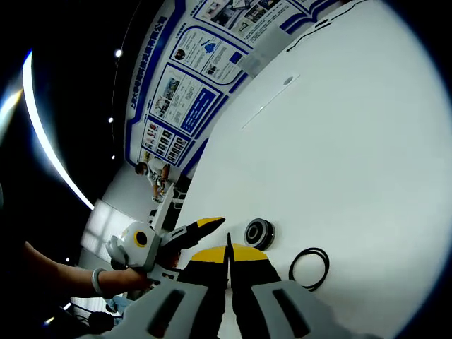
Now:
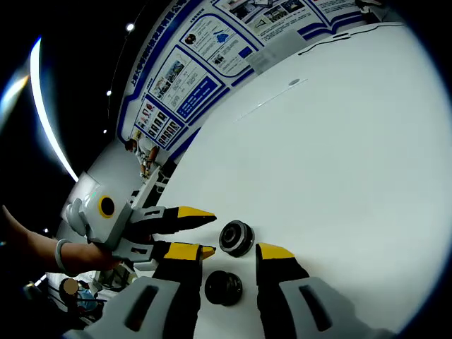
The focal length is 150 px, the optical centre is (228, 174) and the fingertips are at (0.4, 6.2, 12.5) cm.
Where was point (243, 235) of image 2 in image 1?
[264, 230]
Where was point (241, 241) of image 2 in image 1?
[263, 236]
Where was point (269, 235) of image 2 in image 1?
[287, 227]
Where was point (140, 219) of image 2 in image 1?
[169, 240]
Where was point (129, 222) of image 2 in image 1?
[160, 247]
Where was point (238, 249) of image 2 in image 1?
[261, 244]
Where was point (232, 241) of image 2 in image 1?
[255, 237]
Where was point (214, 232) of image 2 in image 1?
[238, 233]
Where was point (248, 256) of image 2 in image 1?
[272, 248]
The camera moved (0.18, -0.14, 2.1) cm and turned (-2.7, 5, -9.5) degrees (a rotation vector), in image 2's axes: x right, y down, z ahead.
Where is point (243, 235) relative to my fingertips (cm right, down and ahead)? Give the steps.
In image 1: (264, 230)
Lens distortion: too large to triangulate
Depth by eye ≈ 15.1 cm
Right of the camera ≈ 1.5 cm
Down from the camera ≈ 6.5 cm
From the fingertips = (right, down, depth) − fingertips = (1.5, 6.5, 15.1) − (0.4, 6.2, 12.5) = (1.1, 0.3, 2.6) cm
Between the fingers? no
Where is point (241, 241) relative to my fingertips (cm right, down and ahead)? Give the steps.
In image 1: (263, 236)
Lens distortion: too large to triangulate
Depth by eye ≈ 14.8 cm
Right of the camera ≈ 1.3 cm
Down from the camera ≈ 7.1 cm
From the fingertips = (right, down, depth) − fingertips = (1.3, 7.1, 14.8) − (0.4, 6.2, 12.5) = (0.9, 0.9, 2.3) cm
Between the fingers? no
